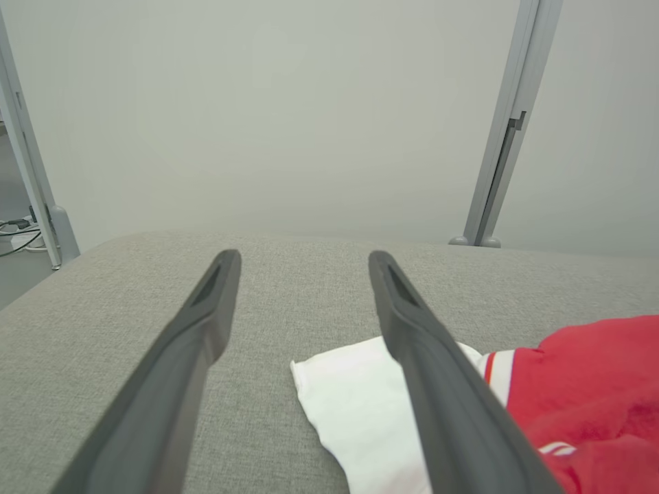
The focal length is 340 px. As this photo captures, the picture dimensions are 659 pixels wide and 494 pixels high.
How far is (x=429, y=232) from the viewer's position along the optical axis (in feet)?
2.413

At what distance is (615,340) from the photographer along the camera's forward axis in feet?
0.730

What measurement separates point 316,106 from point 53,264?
2.971 feet

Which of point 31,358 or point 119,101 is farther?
point 119,101

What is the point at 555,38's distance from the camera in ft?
1.816

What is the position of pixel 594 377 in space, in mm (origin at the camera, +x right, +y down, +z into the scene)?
(153, 76, 197)

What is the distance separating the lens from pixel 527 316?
0.303m

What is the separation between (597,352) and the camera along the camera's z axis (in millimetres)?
212

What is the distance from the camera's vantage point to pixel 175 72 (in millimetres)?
615

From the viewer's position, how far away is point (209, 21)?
1.871 feet

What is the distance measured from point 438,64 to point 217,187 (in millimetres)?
495

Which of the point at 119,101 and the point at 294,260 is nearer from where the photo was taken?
the point at 294,260

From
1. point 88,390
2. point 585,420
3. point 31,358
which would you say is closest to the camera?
point 585,420

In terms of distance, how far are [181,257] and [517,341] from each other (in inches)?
13.56

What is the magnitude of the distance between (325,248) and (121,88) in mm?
563

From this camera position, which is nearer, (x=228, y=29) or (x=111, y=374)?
(x=111, y=374)

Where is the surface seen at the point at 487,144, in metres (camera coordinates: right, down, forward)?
(0.299, -0.194, 0.641)

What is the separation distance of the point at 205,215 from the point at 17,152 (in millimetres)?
518

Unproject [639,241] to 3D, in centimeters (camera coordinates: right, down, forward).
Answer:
(65.2, -1.1, 71.2)

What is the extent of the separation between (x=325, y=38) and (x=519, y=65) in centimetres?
34.0

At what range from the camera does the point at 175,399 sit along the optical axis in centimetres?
6.3

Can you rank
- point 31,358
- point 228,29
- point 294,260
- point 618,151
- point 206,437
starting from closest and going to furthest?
1. point 206,437
2. point 31,358
3. point 294,260
4. point 228,29
5. point 618,151

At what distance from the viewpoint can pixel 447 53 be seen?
1.873 ft
